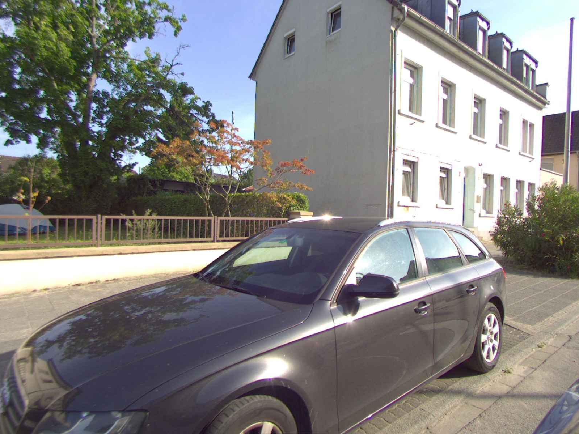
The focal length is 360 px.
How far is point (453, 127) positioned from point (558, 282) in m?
8.28

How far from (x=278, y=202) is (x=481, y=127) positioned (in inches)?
466

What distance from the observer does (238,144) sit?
8731 millimetres

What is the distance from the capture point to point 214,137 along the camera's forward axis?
9009 mm

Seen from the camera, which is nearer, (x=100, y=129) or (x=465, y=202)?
(x=465, y=202)

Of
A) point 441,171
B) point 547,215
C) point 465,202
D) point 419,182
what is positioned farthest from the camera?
point 465,202

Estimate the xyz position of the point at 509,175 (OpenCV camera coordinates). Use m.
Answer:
(11.24, -2.03, 18.35)

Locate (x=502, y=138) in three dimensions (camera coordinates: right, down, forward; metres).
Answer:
(10.90, -3.87, 18.36)

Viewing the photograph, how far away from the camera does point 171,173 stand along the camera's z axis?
96.1ft

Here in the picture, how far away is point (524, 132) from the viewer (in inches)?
774

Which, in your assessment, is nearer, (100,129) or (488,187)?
(488,187)

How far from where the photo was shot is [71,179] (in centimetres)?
1755

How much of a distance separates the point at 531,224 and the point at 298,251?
29.9ft

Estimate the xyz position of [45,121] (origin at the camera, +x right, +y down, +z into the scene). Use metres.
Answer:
(-11.17, -4.21, 16.38)

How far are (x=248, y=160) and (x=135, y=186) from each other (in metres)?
15.1

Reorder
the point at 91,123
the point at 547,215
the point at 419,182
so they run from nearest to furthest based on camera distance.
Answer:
the point at 547,215, the point at 419,182, the point at 91,123

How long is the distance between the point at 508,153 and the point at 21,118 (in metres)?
23.6

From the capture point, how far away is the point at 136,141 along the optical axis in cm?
2105

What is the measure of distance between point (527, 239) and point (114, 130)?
16.6m

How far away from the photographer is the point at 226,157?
929 centimetres

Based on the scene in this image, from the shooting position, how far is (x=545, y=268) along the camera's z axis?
29.6 feet

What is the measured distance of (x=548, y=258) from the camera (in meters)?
9.21

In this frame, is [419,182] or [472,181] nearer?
[419,182]
